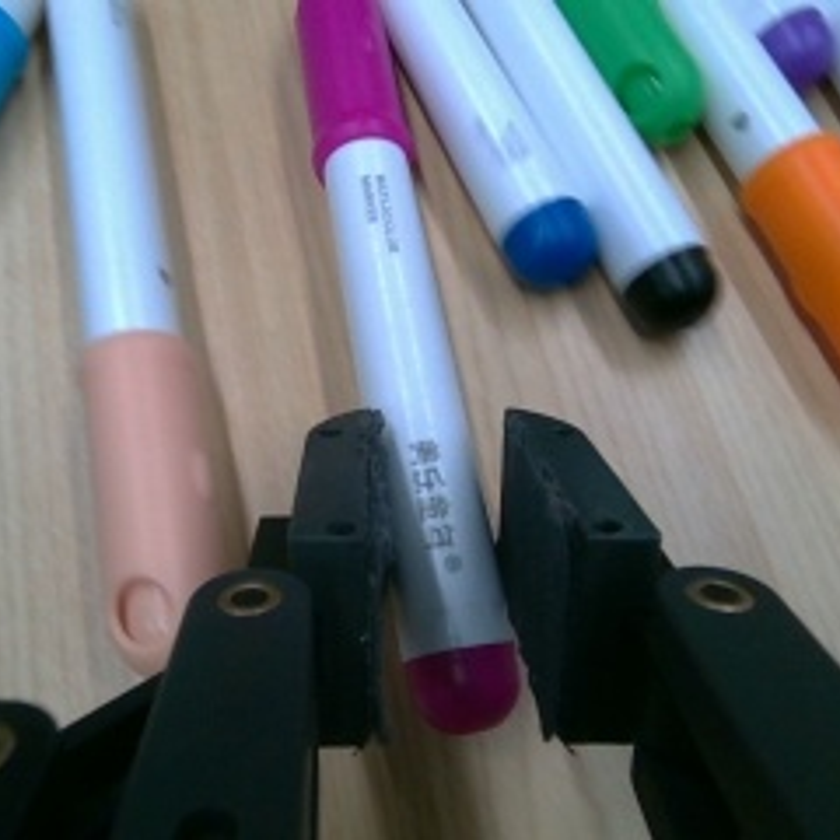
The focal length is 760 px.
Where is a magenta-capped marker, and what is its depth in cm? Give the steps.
Location: (355, 106)
Edge pixels: (306, 92), (392, 75)
Size in pixels = √((392 − 306)² + (92 − 75)²) = 88 px
Physical size ≈ 1.5 cm
Depth = focal length × physical size ÷ size in pixels = 760 × 1.5 ÷ 88 = 13.0 cm
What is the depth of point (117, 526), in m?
0.106
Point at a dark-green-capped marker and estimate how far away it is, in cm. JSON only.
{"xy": [659, 82], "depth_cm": 13.1}
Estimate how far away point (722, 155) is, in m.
0.142
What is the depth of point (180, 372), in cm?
11.5
